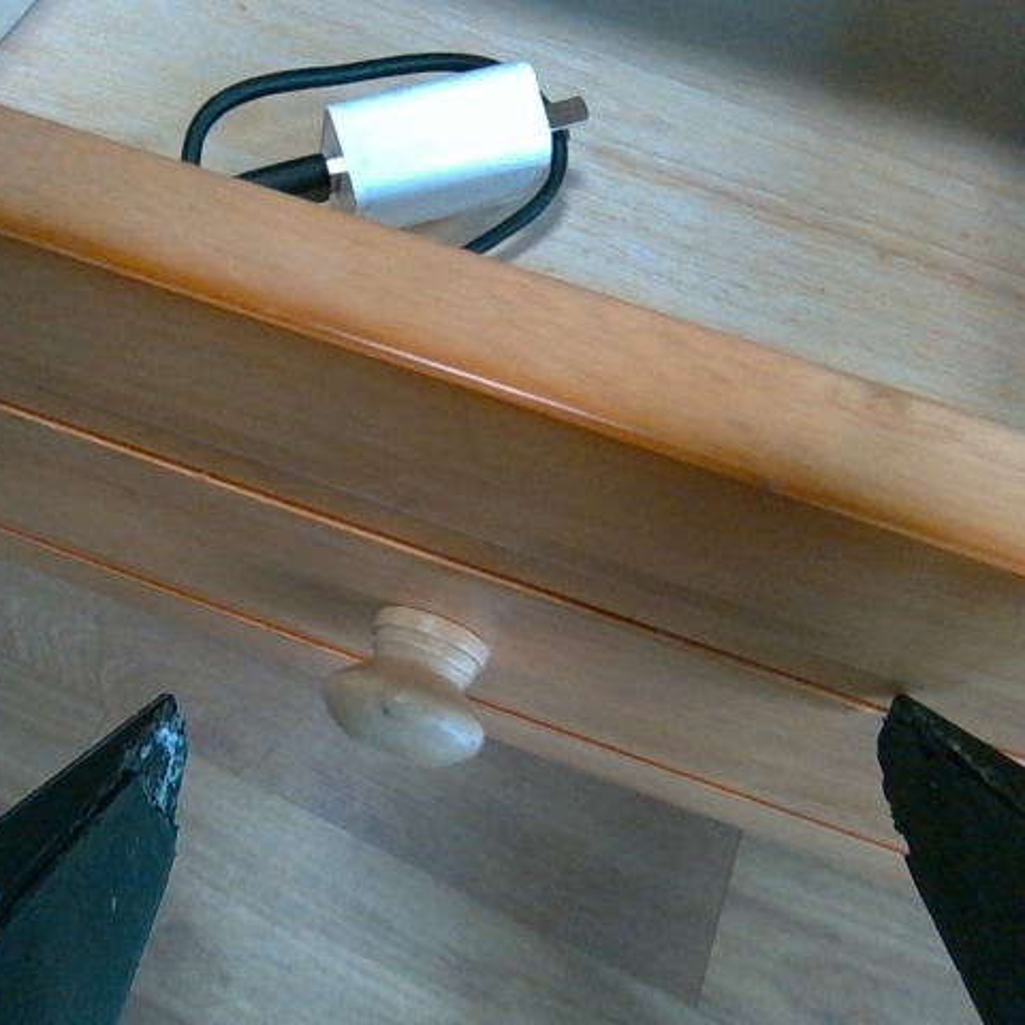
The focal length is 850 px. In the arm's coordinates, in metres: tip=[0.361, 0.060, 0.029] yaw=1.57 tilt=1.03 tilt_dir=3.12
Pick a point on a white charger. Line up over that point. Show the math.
White charger: at (432, 144)
Spot straight below the gripper: (508, 732)
Error right in the picture ≈ -0.012 m
Error up in the picture ≈ 0.124 m
Picture right, in the arm's axes = (cos(yaw), sin(yaw)) = (cos(1.57), sin(1.57)) = (0.001, 1.000)
Picture up, in the arm's axes = (-sin(yaw), cos(yaw)) = (-1.000, 0.001)
Move = error right × picture right + error up × picture up = -0.012 × (0.001, 1.000) + 0.124 × (-1.000, 0.001) = (-0.124, -0.012) m
Target = tip + move = (0.361, 0.060) + (-0.124, -0.012) = (0.237, 0.048) m
Length of the move = √((-0.124)² + (-0.012)²) = 0.125 m
Lined up to begin with (within 0.02 m)? 0.125 ≥ 0.02, so no
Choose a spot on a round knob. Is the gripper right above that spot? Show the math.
Round knob: at (406, 688)
Spot straight below the gripper: (508, 732)
Error right in the picture ≈ -0.013 m
Error up in the picture ≈ 0.004 m
Picture right, in the arm's axes = (cos(yaw), sin(yaw)) = (cos(1.57), sin(1.57)) = (0.001, 1.000)
Picture up, in the arm's axes = (-sin(yaw), cos(yaw)) = (-1.000, 0.001)
Move = error right × picture right + error up × picture up = -0.013 × (0.001, 1.000) + 0.004 × (-1.000, 0.001) = (-0.004, -0.013) m
Target = tip + move = (0.361, 0.060) + (-0.004, -0.013) = (0.357, 0.047) m
Length of the move = √((-0.004)² + (-0.013)²) = 0.014 m
Lined up (within 0.02 m)? 0.014 < 0.02, so yes
